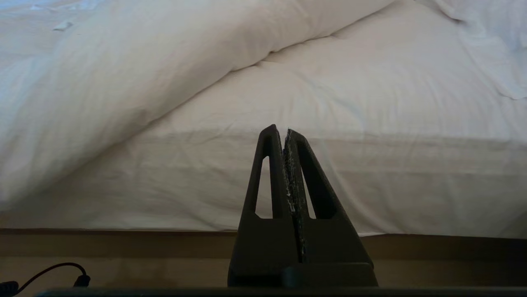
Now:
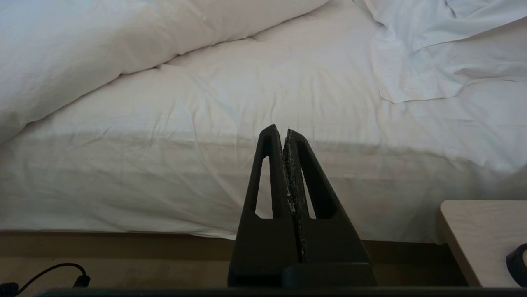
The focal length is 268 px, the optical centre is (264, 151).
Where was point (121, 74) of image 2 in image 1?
[231, 70]
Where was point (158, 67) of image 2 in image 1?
[258, 64]
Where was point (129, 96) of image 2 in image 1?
[244, 93]
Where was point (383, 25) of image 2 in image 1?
[461, 22]
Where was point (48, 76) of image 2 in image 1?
[175, 72]
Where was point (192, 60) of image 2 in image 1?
[290, 57]
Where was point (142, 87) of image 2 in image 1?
[254, 84]
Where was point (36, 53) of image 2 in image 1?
[164, 49]
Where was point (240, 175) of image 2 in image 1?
[360, 172]
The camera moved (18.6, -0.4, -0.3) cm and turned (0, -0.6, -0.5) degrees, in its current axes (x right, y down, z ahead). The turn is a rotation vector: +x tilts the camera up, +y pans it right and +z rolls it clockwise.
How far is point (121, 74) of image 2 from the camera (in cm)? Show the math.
In image 1: (231, 70)
Lens distortion: small
With the camera's turn undone = (231, 70) rotated by (0, 0.6, 0.5) degrees = (235, 70)
Parallax in x = 235 − 121 = 114 px
Pixels from centre = 235 − 264 = -29 px
Depth = (focal length × move right − pixels from centre × move ahead) ÷ parallax = (268 × 18.6 − (-29) × (-0.3)) ÷ 114 = (4984.8 − 8.7) ÷ 114 = 4976.1 ÷ 114 = 43.7 cm
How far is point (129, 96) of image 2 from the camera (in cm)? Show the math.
In image 1: (244, 93)
Lens distortion: small
With the camera's turn undone = (244, 93) rotated by (0, 0.6, 0.5) degrees = (247, 93)
Parallax in x = 247 − 129 = 118 px
Pixels from centre = 247 − 264 = -17 px
Depth = (focal length × move right − pixels from centre × move ahead) ÷ parallax = (268 × 18.6 − (-17) × (-0.3)) ÷ 118 = (4984.8 − 5.1) ÷ 118 = 4979.7 ÷ 118 = 42.2 cm
